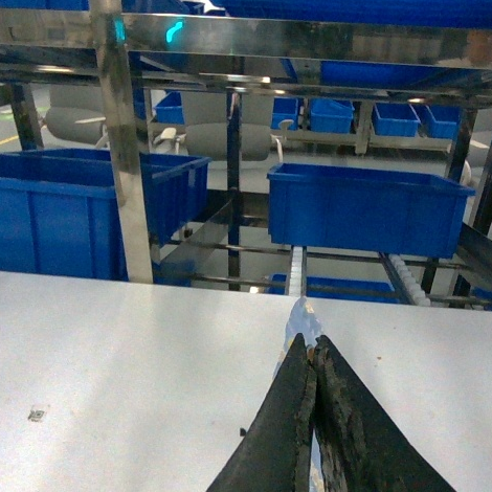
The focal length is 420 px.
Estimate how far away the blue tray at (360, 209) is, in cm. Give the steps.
True span ≈ 44.3 cm
Edge pixels: (269, 201), (462, 218)
Span in pixels = √((462 - 269)² + (218 - 201)²) = 194 px
Distance = focal length · true span / span in pixels = 420 · 44.3 / 194 = 95.9 cm
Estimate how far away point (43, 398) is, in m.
0.430
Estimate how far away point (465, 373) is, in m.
0.487
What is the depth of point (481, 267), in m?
0.936
